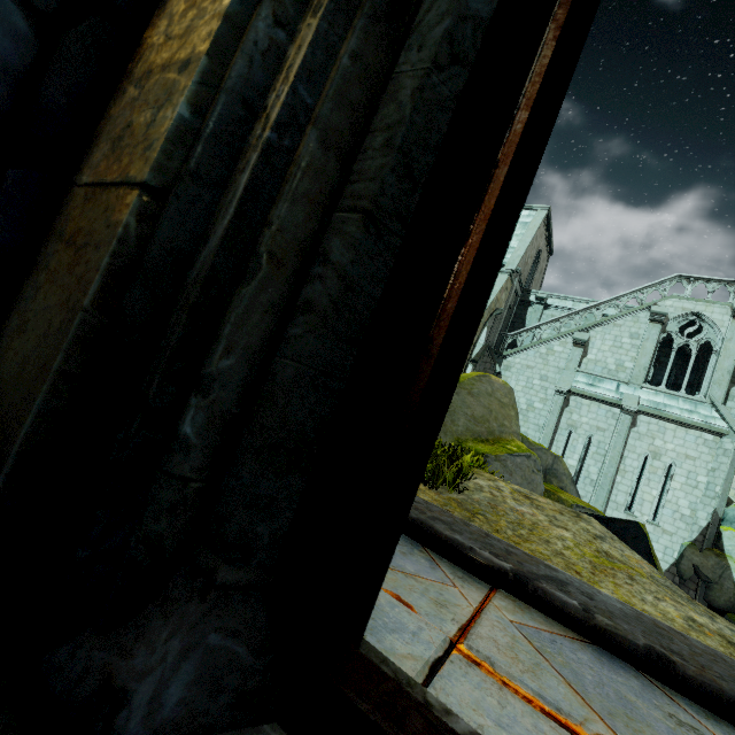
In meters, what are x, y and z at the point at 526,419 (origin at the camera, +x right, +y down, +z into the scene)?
(9.49, 3.12, 21.92)

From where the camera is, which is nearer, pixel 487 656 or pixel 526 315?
pixel 487 656

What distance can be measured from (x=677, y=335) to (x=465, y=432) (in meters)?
17.2

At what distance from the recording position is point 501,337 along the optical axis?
25.7 meters

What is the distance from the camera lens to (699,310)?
19.2 m

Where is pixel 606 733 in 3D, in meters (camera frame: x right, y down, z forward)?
(0.78, 1.19, 1.19)

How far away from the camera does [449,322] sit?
0.68 meters

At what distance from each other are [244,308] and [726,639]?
4508mm

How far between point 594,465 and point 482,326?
9220 millimetres

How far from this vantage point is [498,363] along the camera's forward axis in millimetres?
23531

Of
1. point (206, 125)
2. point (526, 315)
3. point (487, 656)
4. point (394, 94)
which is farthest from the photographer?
point (526, 315)

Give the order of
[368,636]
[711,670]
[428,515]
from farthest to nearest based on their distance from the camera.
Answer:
[428,515] > [711,670] > [368,636]

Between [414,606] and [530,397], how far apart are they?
2276 centimetres

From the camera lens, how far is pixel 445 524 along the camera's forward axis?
254 centimetres

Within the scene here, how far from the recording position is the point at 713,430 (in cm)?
1700

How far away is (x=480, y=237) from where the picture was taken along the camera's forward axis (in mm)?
699

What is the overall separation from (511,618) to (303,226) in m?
2.01

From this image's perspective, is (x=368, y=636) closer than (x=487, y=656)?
Yes

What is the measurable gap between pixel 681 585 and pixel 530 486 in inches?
529

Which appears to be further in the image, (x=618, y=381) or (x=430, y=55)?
(x=618, y=381)

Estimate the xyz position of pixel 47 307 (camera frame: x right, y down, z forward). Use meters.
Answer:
(-0.58, -0.11, 0.67)

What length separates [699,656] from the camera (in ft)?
6.22

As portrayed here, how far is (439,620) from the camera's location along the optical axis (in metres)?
1.51
